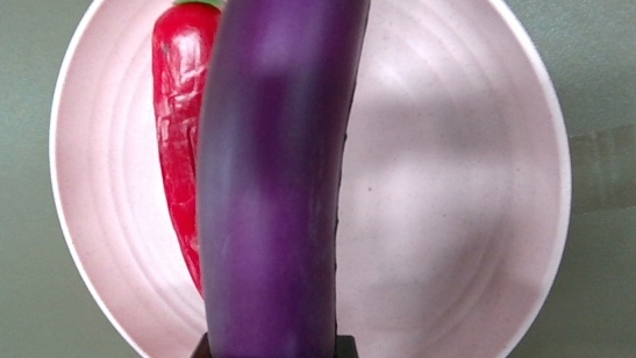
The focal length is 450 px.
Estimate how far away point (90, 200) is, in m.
0.20
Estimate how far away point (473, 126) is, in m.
0.16
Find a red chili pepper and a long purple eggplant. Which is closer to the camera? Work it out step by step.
Red chili pepper: at (184, 31), depth ≈ 15.4 cm
Long purple eggplant: at (287, 44), depth ≈ 9.1 cm
Comparison: 9.1 < 15.4
Answer: long purple eggplant
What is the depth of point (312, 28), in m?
0.09
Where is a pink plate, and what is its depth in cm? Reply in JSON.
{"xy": [456, 186], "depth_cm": 16.7}
